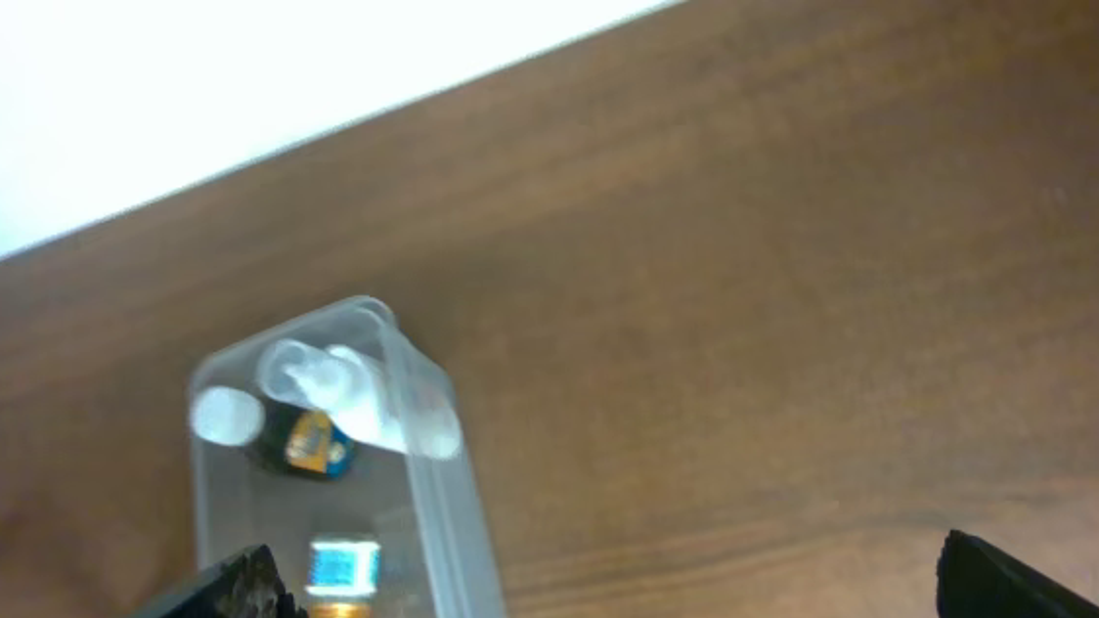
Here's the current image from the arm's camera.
(1) How wide does the white cap seen at <225, 417> measure? Round it.
Solution: 4 centimeters
